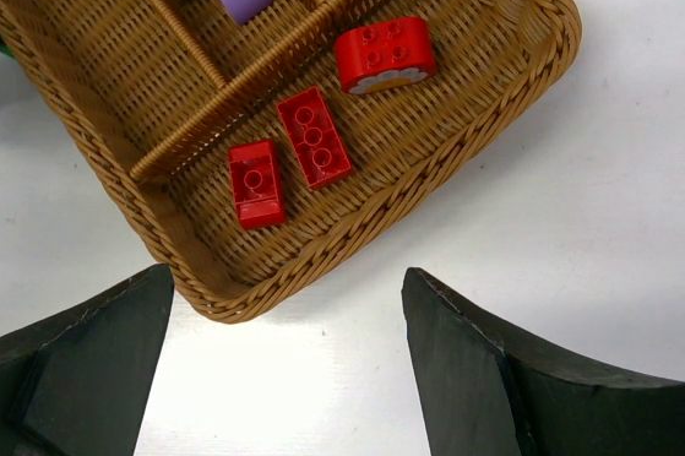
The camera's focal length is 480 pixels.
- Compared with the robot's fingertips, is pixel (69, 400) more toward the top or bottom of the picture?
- Bottom.
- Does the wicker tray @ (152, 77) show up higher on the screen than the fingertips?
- Yes.
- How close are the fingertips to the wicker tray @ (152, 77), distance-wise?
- 285 mm.
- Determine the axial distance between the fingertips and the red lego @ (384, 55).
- 194 mm.
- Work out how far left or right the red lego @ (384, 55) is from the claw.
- 55 mm to the right.
